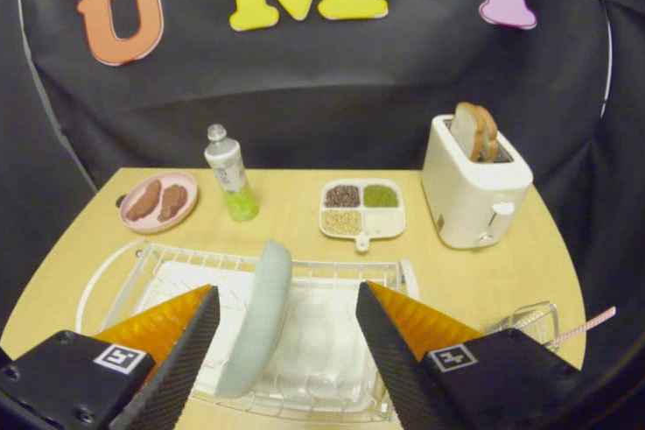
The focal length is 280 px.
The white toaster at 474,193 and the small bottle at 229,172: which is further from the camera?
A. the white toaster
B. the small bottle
B
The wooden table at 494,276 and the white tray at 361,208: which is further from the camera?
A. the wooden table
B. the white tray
B
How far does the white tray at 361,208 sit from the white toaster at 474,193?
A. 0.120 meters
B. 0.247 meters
B
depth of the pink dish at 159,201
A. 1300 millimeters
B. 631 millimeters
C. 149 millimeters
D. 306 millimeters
B
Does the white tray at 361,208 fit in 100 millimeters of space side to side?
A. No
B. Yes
A
